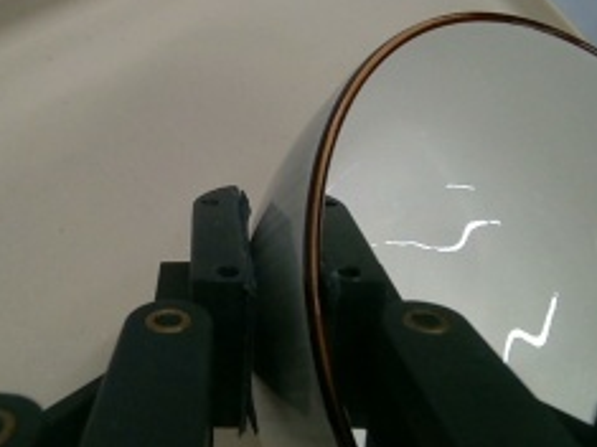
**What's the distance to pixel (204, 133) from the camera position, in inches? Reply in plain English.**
From where the picture was taken, pixel (204, 133) is about 6.1 in away.

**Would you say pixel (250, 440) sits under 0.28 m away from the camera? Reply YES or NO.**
YES

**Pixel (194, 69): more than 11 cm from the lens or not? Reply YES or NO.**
YES

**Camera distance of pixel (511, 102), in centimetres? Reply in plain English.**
From the lens, pixel (511, 102) is about 11.7 cm away.

